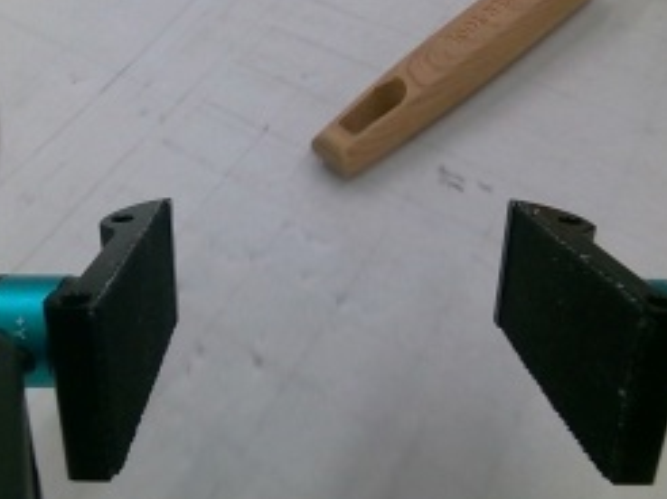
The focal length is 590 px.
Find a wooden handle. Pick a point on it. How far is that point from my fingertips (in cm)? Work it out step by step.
Where the fingertips would meet: pixel (332, 253), depth: about 11.4 cm
Wooden handle: pixel (486, 36), depth: about 17.0 cm
Forward = object depth - fingertip depth = 17.0 - 11.4 = 5.6 cm
Right of the fingertips: about 4.9 cm
Down from the fingertips: about -5.9 cm
Distance = sqrt(forward^2 + right^2 + down^2) = sqrt(5.6^2 + 4.9^2 + (-5.9)^2) = 9.5 cm
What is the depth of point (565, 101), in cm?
17.9
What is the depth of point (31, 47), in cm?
20.9
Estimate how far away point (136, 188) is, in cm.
17.2
